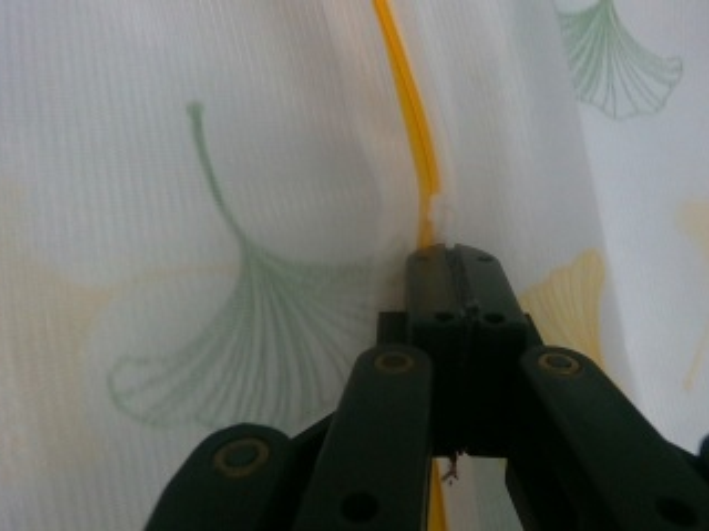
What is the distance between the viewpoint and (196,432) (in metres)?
0.120

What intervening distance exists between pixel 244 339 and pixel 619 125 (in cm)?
12.3

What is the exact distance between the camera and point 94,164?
11.8 cm

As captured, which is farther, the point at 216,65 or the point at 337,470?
the point at 216,65

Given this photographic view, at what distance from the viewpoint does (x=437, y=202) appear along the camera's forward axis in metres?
0.121

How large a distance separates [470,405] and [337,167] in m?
0.074

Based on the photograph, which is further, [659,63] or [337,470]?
[659,63]

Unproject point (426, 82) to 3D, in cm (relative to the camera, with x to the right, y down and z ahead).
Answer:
(2.0, -5.1, 13.2)

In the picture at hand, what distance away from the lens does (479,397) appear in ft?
0.256

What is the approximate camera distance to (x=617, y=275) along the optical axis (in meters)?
0.139

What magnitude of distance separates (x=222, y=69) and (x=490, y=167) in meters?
0.075

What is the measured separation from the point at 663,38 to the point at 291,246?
126 millimetres

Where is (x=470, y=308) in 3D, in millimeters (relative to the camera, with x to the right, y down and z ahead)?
(20, 8, 82)

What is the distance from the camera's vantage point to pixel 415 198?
12.0 centimetres

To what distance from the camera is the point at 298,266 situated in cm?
12.8

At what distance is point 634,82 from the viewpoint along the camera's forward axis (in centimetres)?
13.6

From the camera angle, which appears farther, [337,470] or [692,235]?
[692,235]

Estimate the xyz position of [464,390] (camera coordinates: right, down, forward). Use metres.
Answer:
(0.018, 0.021, 0.078)

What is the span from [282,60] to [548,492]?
4.44 inches

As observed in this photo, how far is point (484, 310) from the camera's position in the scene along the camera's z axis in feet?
0.263

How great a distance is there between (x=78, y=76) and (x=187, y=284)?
5.4cm
